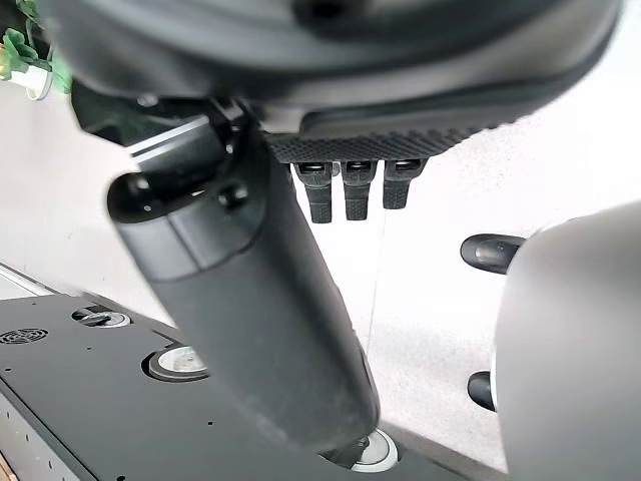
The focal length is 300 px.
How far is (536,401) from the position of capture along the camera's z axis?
8.2 cm

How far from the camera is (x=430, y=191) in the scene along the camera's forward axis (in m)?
0.575

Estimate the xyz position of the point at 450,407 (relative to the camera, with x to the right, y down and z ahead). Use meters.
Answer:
(0.245, 0.293, 0.557)

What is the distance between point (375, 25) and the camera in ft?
0.146

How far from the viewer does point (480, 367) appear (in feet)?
1.758

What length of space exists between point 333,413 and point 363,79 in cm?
7.0

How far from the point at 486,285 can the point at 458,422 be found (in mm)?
258

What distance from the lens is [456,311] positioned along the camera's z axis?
555 mm

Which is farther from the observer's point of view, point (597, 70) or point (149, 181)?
point (597, 70)

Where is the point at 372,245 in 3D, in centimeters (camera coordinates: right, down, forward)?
(11.2, -1.0, 62.8)

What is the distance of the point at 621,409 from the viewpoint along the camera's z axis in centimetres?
6.7

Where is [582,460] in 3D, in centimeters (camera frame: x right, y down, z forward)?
(5.9, 4.7, 6.6)

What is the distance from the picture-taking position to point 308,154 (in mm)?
83

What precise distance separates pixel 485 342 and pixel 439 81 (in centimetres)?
58.6

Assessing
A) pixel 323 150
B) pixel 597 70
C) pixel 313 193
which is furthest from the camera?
pixel 597 70

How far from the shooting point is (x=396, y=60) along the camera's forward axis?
0.159 ft

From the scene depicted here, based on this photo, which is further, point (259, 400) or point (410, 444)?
point (410, 444)

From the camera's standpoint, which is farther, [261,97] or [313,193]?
[313,193]

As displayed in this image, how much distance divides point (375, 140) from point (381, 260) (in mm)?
556

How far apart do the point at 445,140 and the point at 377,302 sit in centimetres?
56.9

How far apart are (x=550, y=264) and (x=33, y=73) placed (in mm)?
381

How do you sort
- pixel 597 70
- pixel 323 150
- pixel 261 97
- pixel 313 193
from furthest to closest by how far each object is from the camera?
pixel 597 70
pixel 313 193
pixel 323 150
pixel 261 97

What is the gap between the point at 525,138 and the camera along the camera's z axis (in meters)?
0.507
